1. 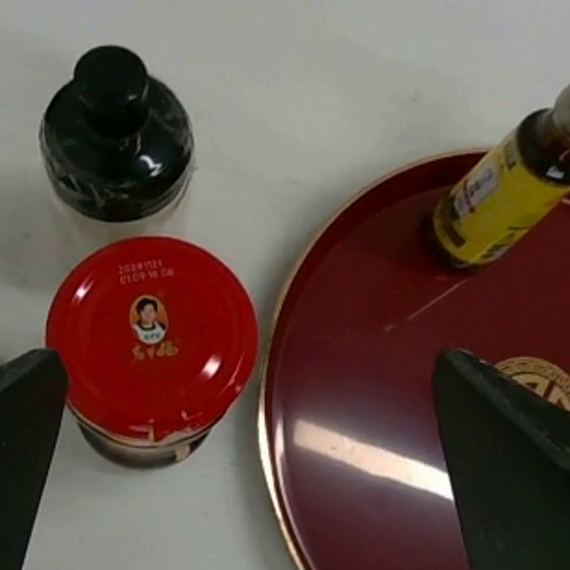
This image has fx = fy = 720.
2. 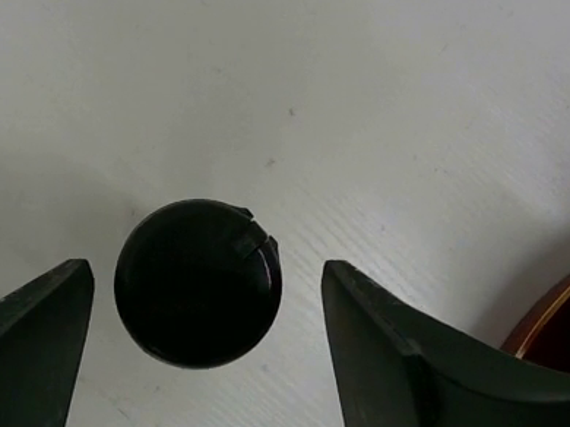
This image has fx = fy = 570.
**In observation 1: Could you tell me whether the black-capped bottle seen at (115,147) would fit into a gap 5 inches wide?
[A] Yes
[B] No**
[A]

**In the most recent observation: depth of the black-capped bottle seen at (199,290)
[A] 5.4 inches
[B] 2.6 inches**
[A]

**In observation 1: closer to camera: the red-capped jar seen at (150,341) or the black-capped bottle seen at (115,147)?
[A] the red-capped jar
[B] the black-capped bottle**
[A]

